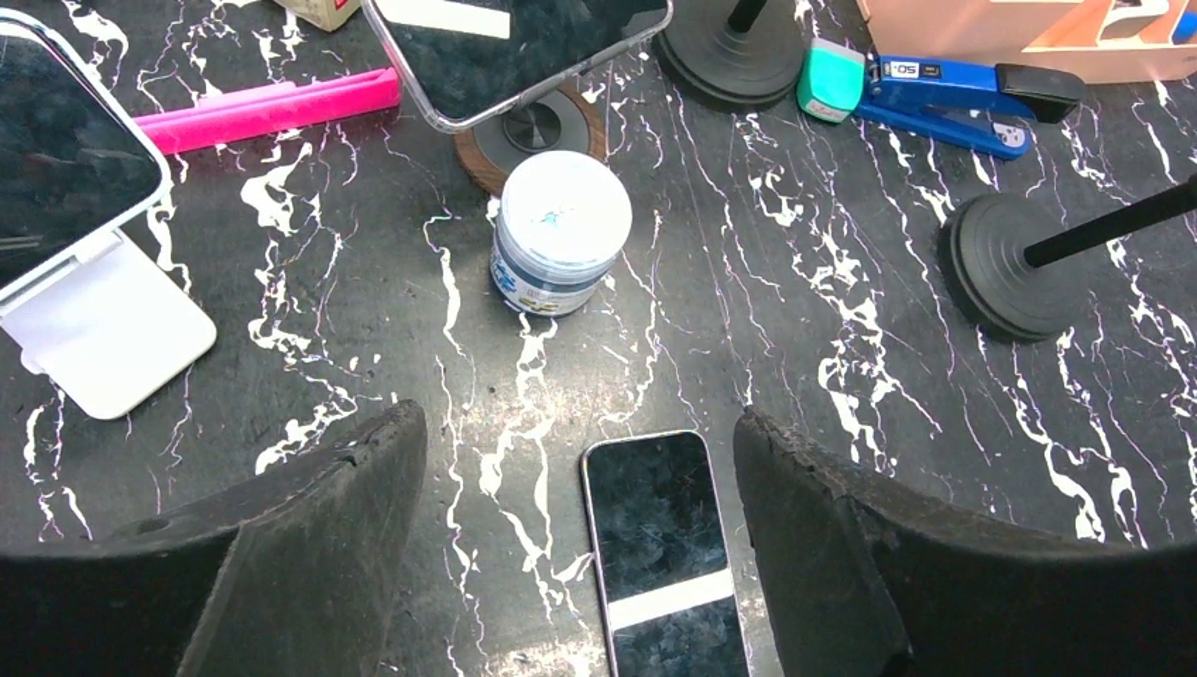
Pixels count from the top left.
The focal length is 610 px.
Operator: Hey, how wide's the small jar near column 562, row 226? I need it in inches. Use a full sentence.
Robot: The small jar near column 562, row 226 is roughly 2.4 in across.
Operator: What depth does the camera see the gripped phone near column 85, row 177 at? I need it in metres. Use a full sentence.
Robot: The gripped phone near column 85, row 177 is at a depth of 0.228 m.
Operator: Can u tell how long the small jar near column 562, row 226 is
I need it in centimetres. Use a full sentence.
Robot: The estimate for the length of the small jar near column 562, row 226 is 8.7 cm.
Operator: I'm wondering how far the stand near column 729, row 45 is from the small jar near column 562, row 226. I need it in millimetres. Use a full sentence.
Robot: Taking depth into account, the small jar near column 562, row 226 and the stand near column 729, row 45 are 225 mm apart.
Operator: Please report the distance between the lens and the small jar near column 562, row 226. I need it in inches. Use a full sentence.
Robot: From where the picture was taken, the small jar near column 562, row 226 is about 11.4 in away.
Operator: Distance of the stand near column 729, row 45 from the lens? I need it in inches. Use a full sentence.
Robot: The range from the camera to the stand near column 729, row 45 is 16.4 in.
